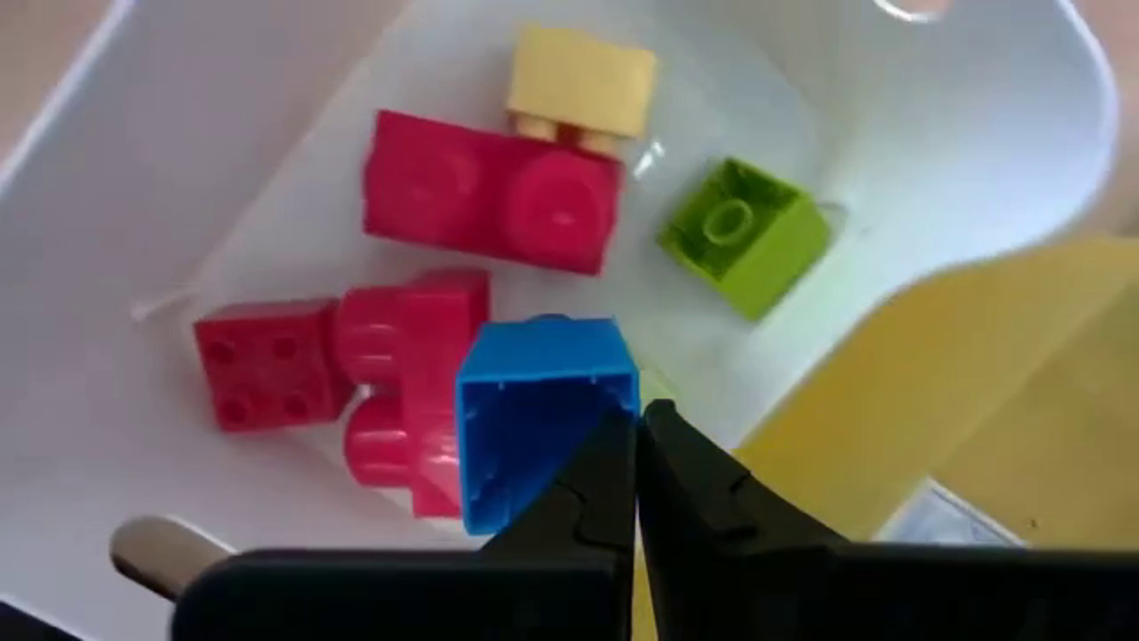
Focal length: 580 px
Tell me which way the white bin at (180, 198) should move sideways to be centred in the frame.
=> right
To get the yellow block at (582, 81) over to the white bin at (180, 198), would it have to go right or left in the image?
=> left
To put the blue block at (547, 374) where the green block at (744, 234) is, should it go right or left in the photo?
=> right
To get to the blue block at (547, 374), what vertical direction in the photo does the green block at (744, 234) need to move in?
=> down
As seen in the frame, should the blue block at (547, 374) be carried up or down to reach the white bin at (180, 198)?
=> up
